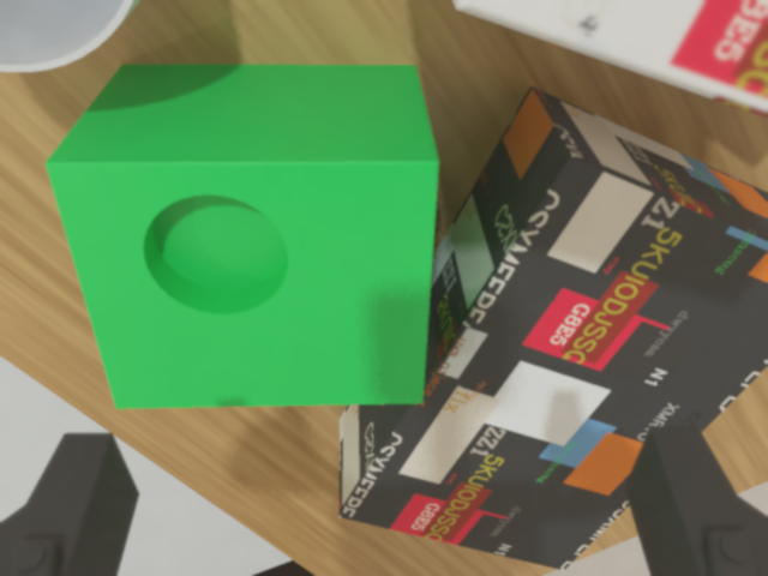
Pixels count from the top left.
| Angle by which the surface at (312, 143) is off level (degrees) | 90 |
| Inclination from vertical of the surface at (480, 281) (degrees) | 0 |
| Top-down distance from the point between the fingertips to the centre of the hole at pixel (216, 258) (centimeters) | 4 |
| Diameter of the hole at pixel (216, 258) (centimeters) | 4 |
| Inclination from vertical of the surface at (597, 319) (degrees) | 90 |
